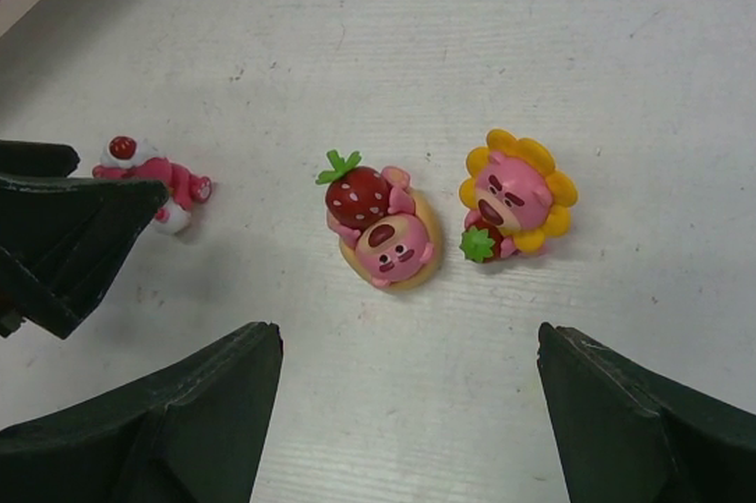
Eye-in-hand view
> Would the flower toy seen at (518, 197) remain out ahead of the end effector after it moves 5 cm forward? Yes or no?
yes
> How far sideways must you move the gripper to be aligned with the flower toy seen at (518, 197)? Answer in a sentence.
My estimate is 4.9 cm to the right.
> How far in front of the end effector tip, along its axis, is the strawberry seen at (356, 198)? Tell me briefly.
9.9 cm from the fingertips.
